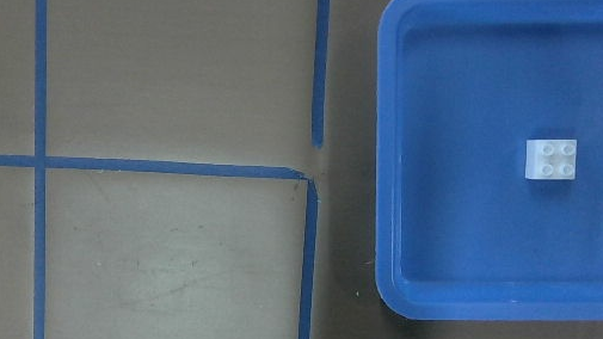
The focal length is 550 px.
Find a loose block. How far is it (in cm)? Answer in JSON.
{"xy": [551, 159], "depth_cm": 44.5}
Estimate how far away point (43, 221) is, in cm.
49.6
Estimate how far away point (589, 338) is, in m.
0.480
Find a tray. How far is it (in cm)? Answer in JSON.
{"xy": [503, 252], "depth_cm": 47.5}
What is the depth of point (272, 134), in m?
0.477
